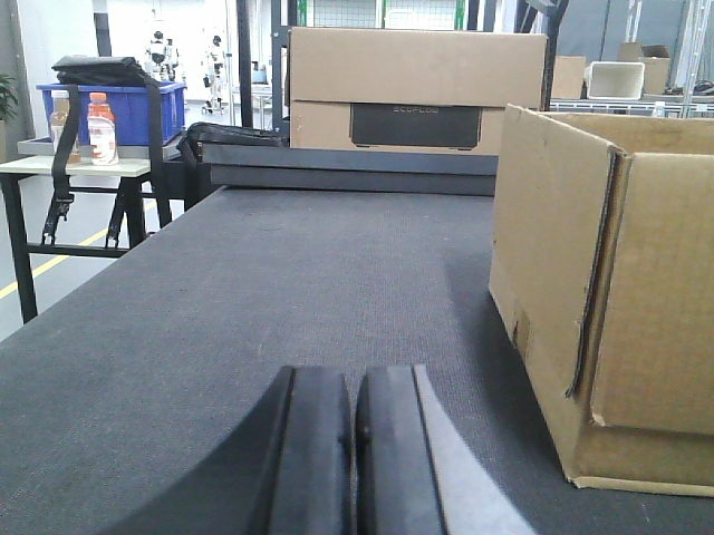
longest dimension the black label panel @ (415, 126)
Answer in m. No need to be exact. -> 0.23 m
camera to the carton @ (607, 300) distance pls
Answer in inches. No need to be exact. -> 11 in
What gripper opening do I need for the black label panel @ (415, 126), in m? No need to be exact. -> 0.07 m
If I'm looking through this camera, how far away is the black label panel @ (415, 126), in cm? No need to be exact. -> 100 cm
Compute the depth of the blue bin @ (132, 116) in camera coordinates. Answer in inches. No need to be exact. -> 55 in
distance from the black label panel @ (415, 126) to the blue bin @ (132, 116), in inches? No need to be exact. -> 30 in
